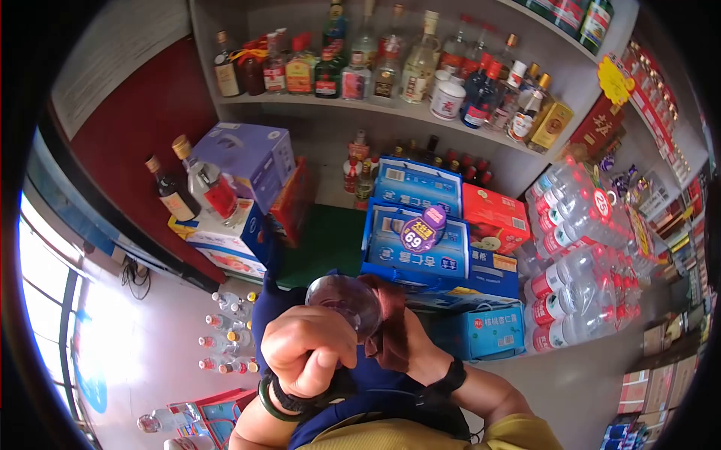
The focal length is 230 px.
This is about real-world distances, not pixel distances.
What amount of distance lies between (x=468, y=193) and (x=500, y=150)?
0.358 m

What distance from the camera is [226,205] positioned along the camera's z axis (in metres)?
0.401

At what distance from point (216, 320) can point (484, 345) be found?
2.713ft

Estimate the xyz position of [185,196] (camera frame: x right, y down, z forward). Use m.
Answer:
(-0.419, -0.083, 0.392)

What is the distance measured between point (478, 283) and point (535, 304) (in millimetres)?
222

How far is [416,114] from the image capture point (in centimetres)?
50.5

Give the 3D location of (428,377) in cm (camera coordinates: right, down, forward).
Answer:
(8.5, 21.5, 28.9)

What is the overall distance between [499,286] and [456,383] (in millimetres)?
380

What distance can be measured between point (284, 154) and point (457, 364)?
0.592 meters

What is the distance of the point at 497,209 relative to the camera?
0.534 m

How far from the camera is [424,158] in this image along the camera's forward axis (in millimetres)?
861

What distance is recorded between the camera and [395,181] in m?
0.575

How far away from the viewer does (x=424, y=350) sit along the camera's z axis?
295mm

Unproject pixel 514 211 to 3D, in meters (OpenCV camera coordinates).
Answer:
(0.389, -0.061, 0.539)

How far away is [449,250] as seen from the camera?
0.503 meters

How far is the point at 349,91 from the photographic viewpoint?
46.8cm

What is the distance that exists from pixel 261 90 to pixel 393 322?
0.624 meters

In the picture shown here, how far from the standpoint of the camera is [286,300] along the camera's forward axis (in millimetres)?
451
